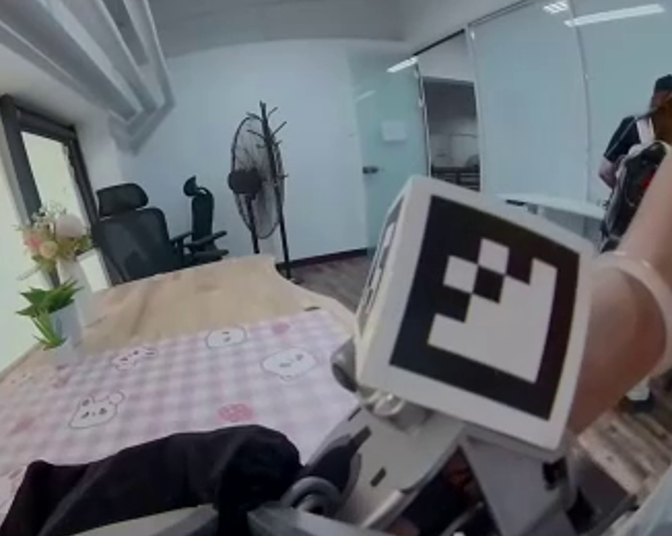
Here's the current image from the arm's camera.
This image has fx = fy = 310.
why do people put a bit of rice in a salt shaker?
the rice soaks up moisture so the salt doesn't clump.

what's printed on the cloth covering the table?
checks with cartoon animal faces

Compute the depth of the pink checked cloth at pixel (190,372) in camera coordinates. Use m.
0.420

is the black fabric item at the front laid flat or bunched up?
it's bunched up in a loose heap.

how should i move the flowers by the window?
hold the vase, keep it upright

